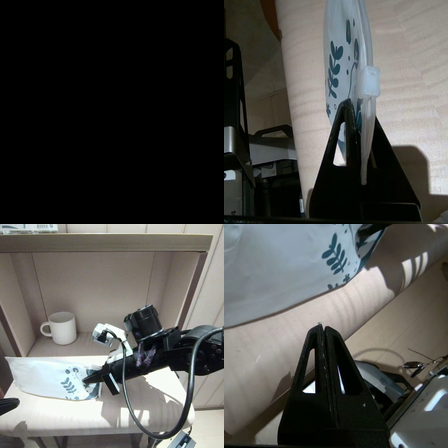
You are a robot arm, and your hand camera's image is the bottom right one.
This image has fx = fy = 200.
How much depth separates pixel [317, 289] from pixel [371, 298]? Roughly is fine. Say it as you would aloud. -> Four centimetres.
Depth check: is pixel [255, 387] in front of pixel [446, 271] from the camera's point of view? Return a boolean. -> True
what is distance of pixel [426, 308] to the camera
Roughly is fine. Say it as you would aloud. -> One hundred forty-one centimetres.
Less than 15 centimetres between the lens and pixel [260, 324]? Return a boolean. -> False
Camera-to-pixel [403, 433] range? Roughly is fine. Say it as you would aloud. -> Thirty-six centimetres.
